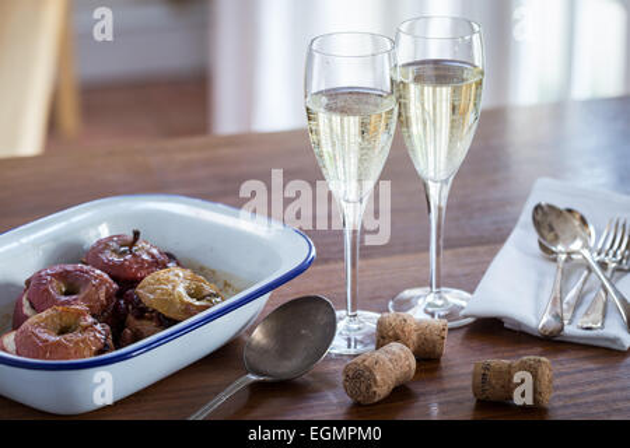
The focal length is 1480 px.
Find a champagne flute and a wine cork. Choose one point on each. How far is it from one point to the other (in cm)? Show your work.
Champagne flute: pixel (350, 147), depth ≈ 91.4 cm
Wine cork: pixel (508, 380), depth ≈ 87.1 cm
Gap across the image ≈ 16.6 cm
Depth gap = 91.4 − 87.1 = 4.3 cm
Straight-line distance = √(gap across the image² + depth gap²) = √(16.6² + 4.3²) = 17.1 cm
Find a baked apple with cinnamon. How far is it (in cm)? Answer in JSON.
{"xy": [59, 335], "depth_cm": 86.9}
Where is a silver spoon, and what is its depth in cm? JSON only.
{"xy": [283, 346], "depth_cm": 91.8}
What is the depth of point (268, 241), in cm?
97.5
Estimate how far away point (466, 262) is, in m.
1.077
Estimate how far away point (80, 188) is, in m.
1.229
